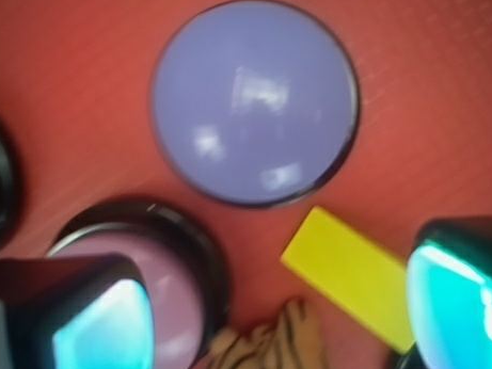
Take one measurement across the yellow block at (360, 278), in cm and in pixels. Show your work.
True span ≈ 3.3 cm
Edge pixels: (338, 307), (383, 249)
Apparent span = √((383 - 338)² + (307 - 249)²) = 73 px
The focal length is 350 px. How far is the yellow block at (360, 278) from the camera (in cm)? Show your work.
Depth = focal length × true span / apparent span = 350 × 3.3 / 73 = 15.8 cm
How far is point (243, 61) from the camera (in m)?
0.131
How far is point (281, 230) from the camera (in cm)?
16.9
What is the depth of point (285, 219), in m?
0.169
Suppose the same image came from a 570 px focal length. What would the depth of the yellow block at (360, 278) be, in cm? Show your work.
Depth = focal length × true span / apparent span = 570 × 3.3 / 73 = 25.8 cm
